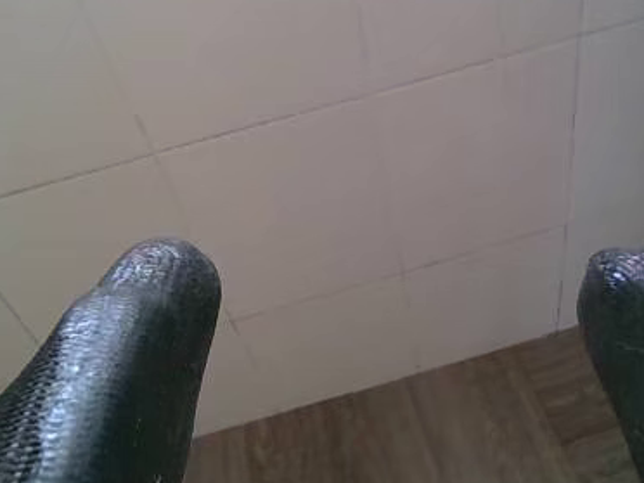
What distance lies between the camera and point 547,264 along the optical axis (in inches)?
33.09

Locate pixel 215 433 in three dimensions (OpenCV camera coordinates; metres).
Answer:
(-0.140, 0.252, 0.952)

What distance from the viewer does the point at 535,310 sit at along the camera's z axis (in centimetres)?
90.9

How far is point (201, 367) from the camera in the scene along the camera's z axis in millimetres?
100

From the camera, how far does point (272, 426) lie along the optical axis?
938 millimetres

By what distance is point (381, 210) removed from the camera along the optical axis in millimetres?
721

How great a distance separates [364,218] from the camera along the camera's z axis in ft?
2.379

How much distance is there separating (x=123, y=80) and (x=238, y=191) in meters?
0.155

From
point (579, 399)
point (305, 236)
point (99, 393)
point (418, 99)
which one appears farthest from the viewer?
point (579, 399)

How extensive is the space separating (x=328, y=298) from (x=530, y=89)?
1.076 ft

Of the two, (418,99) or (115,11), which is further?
(418,99)

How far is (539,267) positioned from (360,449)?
315 millimetres

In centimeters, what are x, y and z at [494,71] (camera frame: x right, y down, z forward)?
(15.4, -15.3, 61.9)

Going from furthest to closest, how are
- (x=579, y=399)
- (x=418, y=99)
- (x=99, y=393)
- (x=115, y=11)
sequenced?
1. (x=579, y=399)
2. (x=418, y=99)
3. (x=115, y=11)
4. (x=99, y=393)

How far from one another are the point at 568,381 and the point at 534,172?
31.8 centimetres

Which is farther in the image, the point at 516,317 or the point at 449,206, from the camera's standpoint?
the point at 516,317

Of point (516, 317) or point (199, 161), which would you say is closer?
point (199, 161)

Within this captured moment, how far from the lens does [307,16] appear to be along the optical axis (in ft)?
1.790

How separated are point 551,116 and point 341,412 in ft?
1.553

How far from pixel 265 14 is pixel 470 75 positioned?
0.195m

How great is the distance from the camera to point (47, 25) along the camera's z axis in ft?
1.685

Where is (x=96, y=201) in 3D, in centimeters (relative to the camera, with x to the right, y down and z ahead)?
(-20.4, -3.7, 64.5)

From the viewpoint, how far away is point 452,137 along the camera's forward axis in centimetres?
66.6
